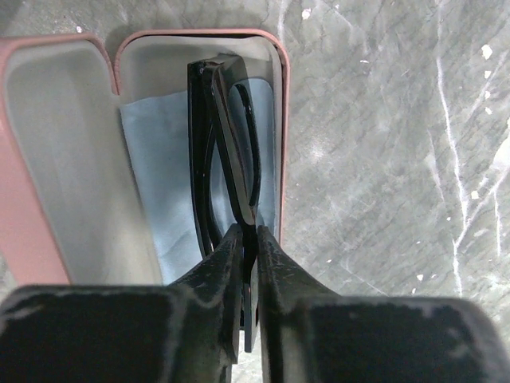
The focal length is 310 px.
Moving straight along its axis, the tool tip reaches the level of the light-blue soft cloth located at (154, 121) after 3.5cm.
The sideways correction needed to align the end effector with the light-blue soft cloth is 4.7cm to the left.
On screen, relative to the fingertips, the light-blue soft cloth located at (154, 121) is higher.
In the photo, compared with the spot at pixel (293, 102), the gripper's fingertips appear lower.
